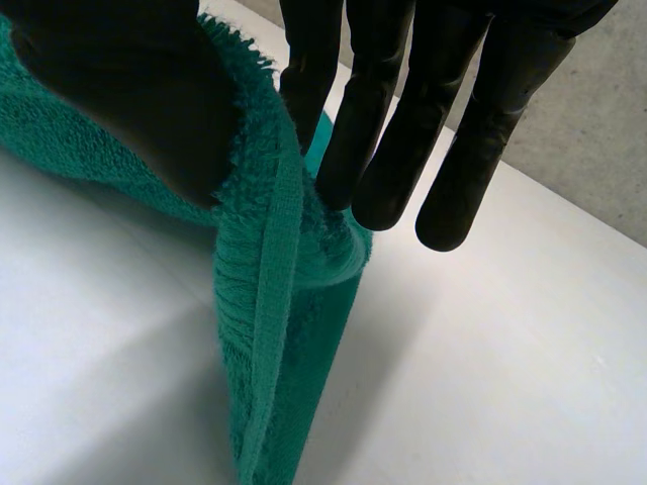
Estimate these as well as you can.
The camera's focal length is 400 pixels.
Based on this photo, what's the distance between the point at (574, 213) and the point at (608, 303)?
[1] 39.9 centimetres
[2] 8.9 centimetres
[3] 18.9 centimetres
3
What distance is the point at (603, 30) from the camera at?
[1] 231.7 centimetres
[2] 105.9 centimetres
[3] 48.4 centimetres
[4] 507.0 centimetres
3
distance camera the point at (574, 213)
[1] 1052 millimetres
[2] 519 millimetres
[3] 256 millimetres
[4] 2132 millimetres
2
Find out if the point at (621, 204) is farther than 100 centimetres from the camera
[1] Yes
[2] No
2
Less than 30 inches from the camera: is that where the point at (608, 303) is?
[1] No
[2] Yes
2
